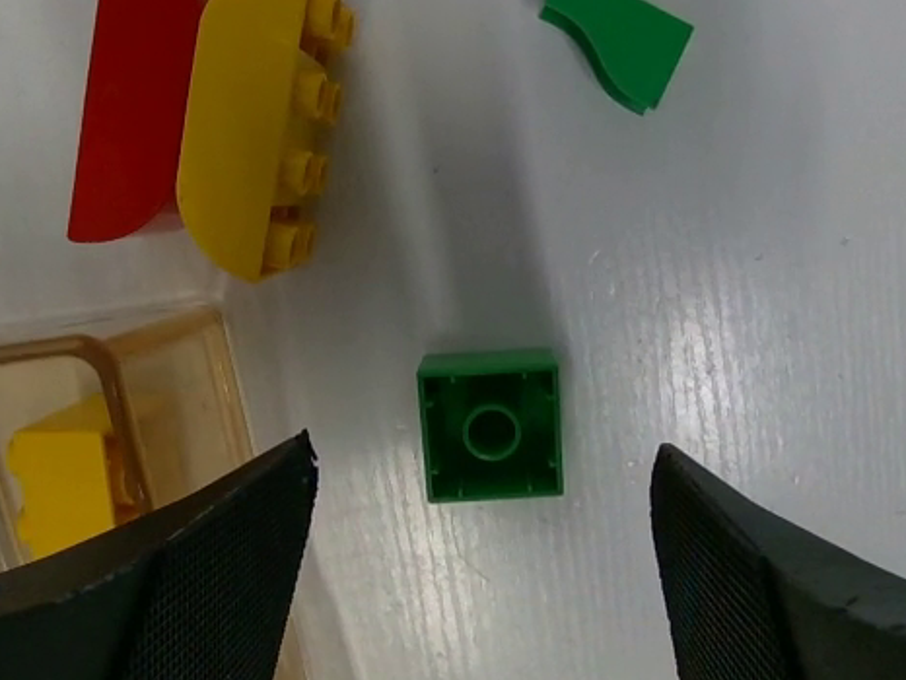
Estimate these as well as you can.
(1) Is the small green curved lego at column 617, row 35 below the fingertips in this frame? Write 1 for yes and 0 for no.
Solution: 0
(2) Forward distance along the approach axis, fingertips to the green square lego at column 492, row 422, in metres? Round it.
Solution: 0.02
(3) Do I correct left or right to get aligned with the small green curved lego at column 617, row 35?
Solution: right
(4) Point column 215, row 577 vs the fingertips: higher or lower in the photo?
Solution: lower
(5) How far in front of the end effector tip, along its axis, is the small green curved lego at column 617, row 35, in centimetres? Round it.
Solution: 8
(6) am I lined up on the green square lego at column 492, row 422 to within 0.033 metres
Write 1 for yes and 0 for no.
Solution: 1
